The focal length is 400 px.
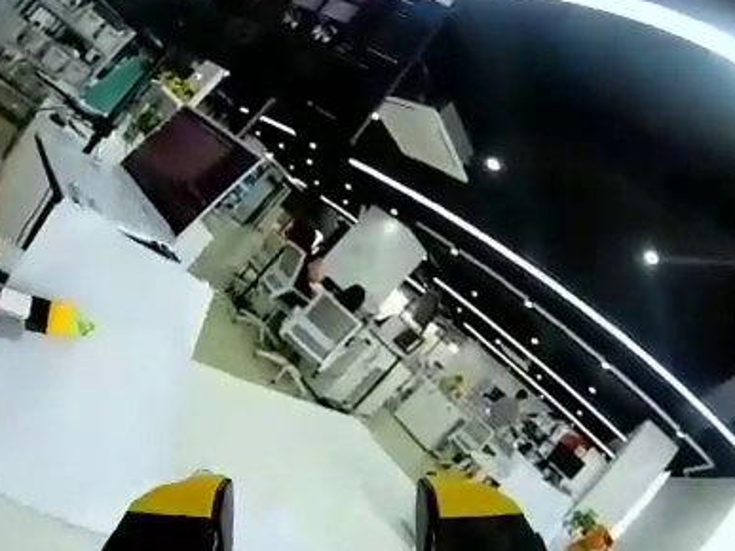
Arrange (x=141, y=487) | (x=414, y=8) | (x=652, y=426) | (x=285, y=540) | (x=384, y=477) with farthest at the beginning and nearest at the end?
(x=652, y=426), (x=384, y=477), (x=414, y=8), (x=285, y=540), (x=141, y=487)

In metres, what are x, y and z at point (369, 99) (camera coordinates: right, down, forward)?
(0.009, -0.315, 0.668)

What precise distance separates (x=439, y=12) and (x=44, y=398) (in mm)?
803

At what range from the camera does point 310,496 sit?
0.615m

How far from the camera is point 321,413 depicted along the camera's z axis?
1.053 meters

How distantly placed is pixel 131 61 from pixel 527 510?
189.9 centimetres

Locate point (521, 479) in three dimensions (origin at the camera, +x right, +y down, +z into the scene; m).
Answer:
(0.451, 0.565, 0.966)

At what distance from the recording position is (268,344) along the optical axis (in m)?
3.841

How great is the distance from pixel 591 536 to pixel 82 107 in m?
3.924

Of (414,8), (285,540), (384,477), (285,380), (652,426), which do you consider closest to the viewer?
(285,540)

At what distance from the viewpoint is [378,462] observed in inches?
41.35

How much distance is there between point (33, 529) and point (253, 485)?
367 millimetres

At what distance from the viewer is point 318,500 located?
24.65 inches

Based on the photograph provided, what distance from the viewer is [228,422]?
24.74 inches

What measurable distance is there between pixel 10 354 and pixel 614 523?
20.211ft

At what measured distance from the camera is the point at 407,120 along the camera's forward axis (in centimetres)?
337.4

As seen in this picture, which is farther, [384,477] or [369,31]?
[384,477]

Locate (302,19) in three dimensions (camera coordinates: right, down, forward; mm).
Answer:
(-120, -540, 709)

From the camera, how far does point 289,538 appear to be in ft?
1.525

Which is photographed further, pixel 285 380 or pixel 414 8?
pixel 285 380

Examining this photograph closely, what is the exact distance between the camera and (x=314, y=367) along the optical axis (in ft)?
11.041

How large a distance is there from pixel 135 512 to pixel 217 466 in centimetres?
50.3

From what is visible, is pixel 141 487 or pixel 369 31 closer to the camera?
pixel 141 487
